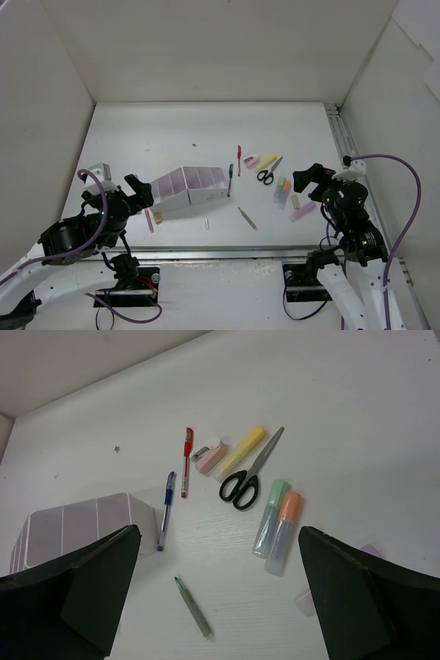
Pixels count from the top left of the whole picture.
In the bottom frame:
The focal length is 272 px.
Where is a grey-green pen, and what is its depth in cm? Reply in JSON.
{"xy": [193, 607], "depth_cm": 39.6}
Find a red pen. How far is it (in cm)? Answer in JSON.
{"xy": [186, 461], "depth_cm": 51.0}
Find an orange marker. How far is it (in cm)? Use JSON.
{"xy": [283, 533], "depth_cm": 37.7}
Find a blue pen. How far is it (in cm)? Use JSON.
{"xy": [166, 509], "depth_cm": 48.7}
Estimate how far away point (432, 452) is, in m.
0.34
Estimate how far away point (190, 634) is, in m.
0.39
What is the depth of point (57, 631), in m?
0.08
